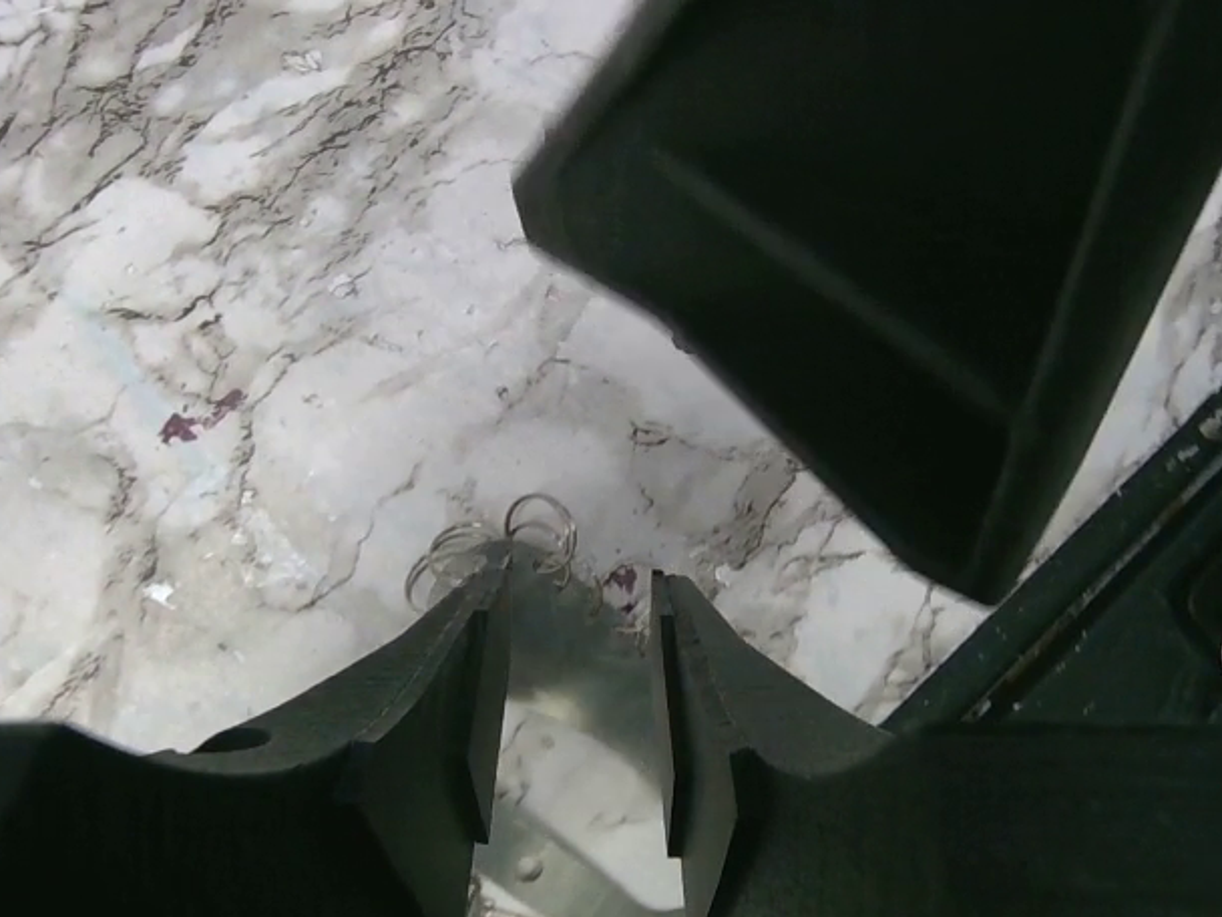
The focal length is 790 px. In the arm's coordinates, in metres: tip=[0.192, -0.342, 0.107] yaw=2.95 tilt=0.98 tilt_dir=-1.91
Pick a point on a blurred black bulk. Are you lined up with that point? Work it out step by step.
Blurred black bulk: pixel (891, 264)
Going straight down, the gripper lands at: (529, 581)
Offset right in the picture ≈ 0.016 m
Offset up in the picture ≈ 0.034 m
Picture right, in the arm's axes = (cos(yaw), sin(yaw)) = (cos(2.95), sin(2.95)) = (-0.982, 0.190)
Picture up, in the arm's axes = (-sin(yaw), cos(yaw)) = (-0.190, -0.982)
Move = offset right * picture right + offset up * picture up = 0.016 * (-0.982, 0.190) + 0.034 * (-0.190, -0.982) = (-0.022, -0.030) m
New position = tip + move = (0.192, -0.342) + (-0.022, -0.030) = (0.170, -0.372) m
Distance to move = sqrt((-0.022)^2 + (-0.030)^2) = 0.037 m
Lined up (within 0.02 m)? 0.037 >= 0.02, so no
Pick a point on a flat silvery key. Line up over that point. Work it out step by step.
Flat silvery key: pixel (593, 676)
Going straight down, the gripper lands at: (529, 581)
Offset right in the picture ≈ 0.020 m
Offset up in the picture ≈ -0.029 m
Picture right, in the arm's axes = (cos(yaw), sin(yaw)) = (cos(2.95), sin(2.95)) = (-0.982, 0.190)
Picture up, in the arm's axes = (-sin(yaw), cos(yaw)) = (-0.190, -0.982)
Move = offset right * picture right + offset up * picture up = 0.020 * (-0.982, 0.190) + (-0.029) * (-0.190, -0.982) = (-0.014, 0.032) m
New position = tip + move = (0.192, -0.342) + (-0.014, 0.032) = (0.178, -0.310) m
Distance to move = sqrt((-0.014)^2 + 0.032^2) = 0.035 m
Lined up before the move (within 0.02 m)? 0.035 >= 0.02, so no
